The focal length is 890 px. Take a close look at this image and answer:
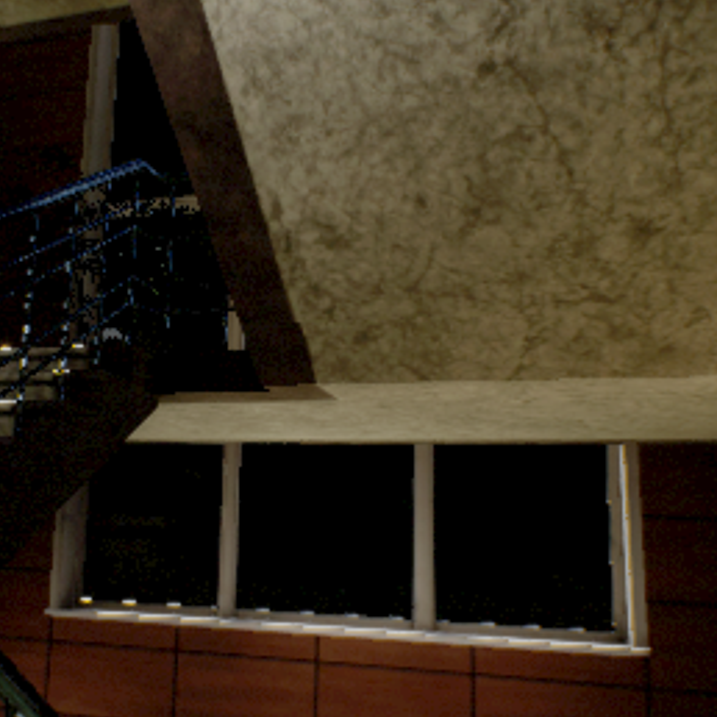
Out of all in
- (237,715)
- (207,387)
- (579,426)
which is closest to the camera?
(207,387)

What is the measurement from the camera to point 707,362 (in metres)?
3.50

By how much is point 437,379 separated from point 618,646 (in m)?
2.79

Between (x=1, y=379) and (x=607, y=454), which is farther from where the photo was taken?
(x=607, y=454)

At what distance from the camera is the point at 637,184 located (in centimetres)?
297

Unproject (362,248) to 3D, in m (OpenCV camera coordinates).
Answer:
(0.00, -0.40, 3.26)

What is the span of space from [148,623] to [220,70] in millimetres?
4504

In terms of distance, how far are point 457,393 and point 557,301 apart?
2.61ft

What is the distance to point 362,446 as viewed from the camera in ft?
20.7

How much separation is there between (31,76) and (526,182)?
5.73 metres

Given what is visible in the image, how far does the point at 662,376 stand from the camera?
11.7 feet

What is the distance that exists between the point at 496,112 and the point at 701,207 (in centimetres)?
74

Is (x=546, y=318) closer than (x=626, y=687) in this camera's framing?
Yes

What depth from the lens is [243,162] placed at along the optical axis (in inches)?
119

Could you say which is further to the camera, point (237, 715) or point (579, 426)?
point (237, 715)

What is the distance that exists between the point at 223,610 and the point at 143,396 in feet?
8.79

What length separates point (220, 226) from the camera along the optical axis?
10.7 feet

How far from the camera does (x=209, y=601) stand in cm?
629

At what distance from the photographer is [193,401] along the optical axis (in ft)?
14.3

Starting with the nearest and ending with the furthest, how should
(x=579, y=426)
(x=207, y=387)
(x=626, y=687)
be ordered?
(x=207, y=387) → (x=579, y=426) → (x=626, y=687)

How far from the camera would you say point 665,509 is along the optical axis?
18.7ft

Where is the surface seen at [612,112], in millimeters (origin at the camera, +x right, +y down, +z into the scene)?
(739, -736, 2794)

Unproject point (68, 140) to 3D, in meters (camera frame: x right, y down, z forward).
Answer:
(-2.42, -1.80, 7.08)
